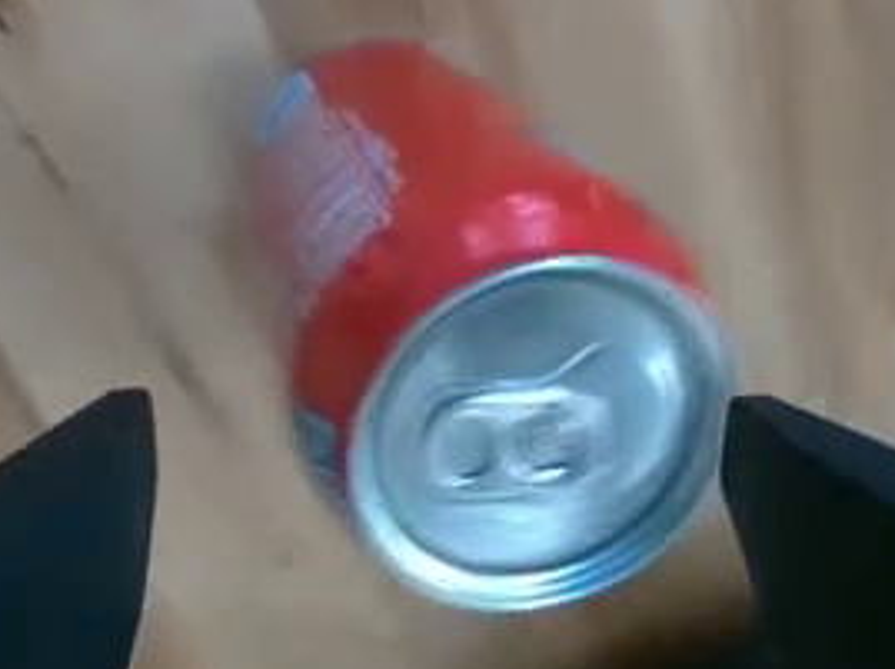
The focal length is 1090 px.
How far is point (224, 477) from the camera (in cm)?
28.1
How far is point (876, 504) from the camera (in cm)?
8.0
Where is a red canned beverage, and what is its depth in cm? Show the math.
Pixel: (514, 354)
Endpoints: (293, 352), (699, 281)
Apparent size = √((699 - 293)² + (352 - 281)²) = 412 px
Actual size ≈ 5.6 cm
Depth = focal length · actual size / apparent size = 1090 · 5.6 / 412 = 14.8 cm
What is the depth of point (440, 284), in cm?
13.7
